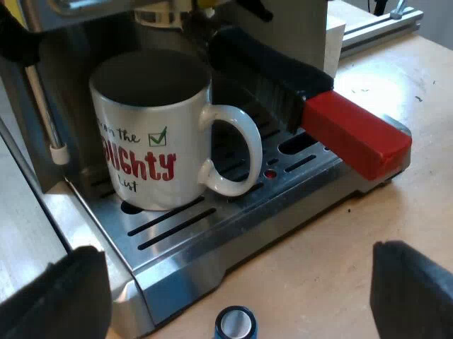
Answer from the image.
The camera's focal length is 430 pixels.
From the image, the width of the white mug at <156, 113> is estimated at 10.1 cm.
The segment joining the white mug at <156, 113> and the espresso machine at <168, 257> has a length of 10.0 cm.
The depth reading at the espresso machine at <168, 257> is 29.8 cm.
